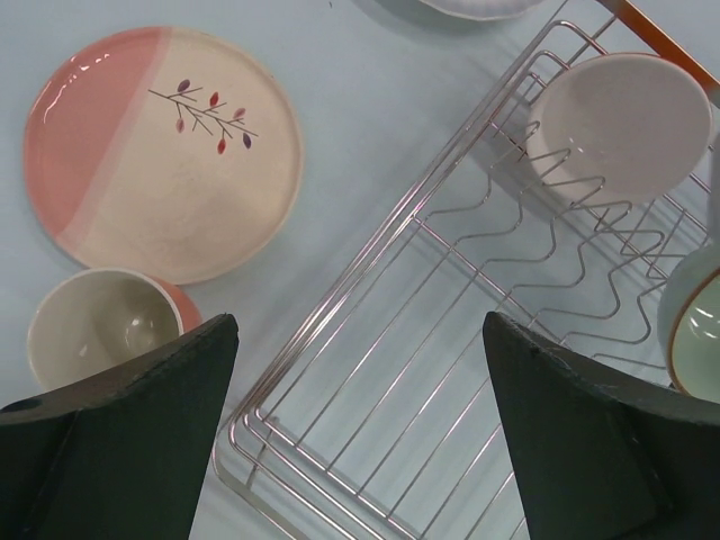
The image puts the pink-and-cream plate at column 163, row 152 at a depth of 349 millimetres.
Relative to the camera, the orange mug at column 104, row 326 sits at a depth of 305 millimetres.
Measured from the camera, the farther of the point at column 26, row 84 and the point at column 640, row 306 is the point at column 640, row 306.
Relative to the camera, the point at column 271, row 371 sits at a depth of 343 millimetres.
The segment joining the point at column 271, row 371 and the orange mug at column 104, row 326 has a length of 123 millimetres.
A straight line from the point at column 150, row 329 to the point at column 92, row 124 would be 167 millimetres long.
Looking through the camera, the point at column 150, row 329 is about 337 millimetres away.
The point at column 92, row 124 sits 342 millimetres from the camera.
